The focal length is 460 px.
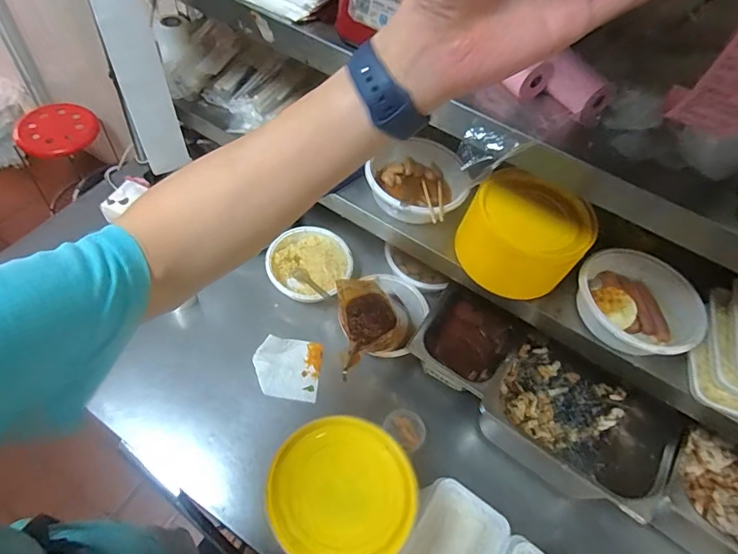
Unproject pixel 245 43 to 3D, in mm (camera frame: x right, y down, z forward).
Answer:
(-261, -490, 950)

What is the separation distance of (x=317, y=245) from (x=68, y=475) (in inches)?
48.23

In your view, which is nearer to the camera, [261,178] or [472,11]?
[472,11]

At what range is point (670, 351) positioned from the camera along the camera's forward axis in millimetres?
648

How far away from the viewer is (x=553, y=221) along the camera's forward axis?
26.26 inches

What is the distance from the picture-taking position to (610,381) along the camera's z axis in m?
0.926

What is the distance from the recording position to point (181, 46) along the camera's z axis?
889 millimetres

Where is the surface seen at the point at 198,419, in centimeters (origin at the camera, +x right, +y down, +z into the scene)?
(-29.5, 24.6, 77.2)

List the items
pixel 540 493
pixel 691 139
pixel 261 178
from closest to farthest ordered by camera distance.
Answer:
pixel 261 178 → pixel 691 139 → pixel 540 493

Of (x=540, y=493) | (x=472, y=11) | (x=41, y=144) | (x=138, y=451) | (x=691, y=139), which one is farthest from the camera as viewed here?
(x=41, y=144)

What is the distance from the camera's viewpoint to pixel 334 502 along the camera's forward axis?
0.515 m

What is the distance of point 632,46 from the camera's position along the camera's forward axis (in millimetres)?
628

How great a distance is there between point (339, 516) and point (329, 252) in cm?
54.2

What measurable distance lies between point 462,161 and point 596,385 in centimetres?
59.7

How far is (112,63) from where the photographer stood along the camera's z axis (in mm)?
759

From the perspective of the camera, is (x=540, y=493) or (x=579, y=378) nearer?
(x=540, y=493)

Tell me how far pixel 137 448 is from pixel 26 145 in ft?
4.925

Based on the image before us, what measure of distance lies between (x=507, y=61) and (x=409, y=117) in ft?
0.194

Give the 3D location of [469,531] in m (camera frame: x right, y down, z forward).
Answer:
(0.137, 0.352, 0.652)

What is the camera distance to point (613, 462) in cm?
83.3

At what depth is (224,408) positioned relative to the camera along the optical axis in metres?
0.786

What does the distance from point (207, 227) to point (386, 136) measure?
137 millimetres

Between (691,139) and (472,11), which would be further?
(691,139)
